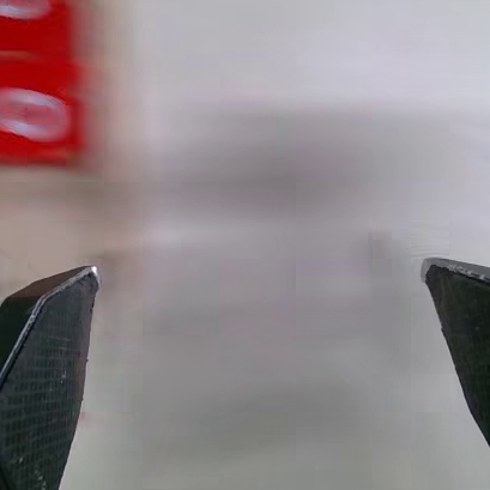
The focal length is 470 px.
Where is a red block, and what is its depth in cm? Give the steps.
Location: (29, 110)
Edges: (25, 60), (25, 163)
Apparent size = 163 - 60 = 103 px
Physical size ≈ 2.8 cm
Depth = focal length * physical size / apparent size = 470 * 2.8 / 103 = 12.8 cm
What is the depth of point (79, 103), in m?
0.133
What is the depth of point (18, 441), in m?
0.063
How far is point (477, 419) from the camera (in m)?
0.083
